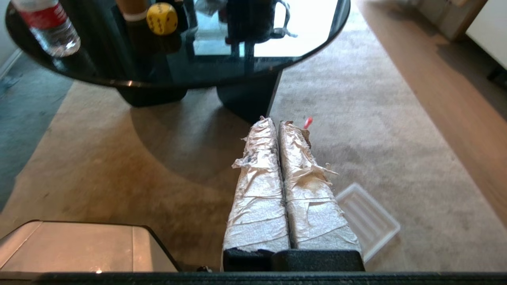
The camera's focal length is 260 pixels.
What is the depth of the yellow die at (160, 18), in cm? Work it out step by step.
Real size ≈ 6.6 cm
Endpoints: (146, 18), (177, 18)
Size in the image = 177 − 146 = 31 px
Depth = focal length × real size ÷ size in the image = 260 × 6.6 ÷ 31 = 55.4 cm
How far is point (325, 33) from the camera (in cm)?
60.9
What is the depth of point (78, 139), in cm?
93.8
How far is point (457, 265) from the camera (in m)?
0.692
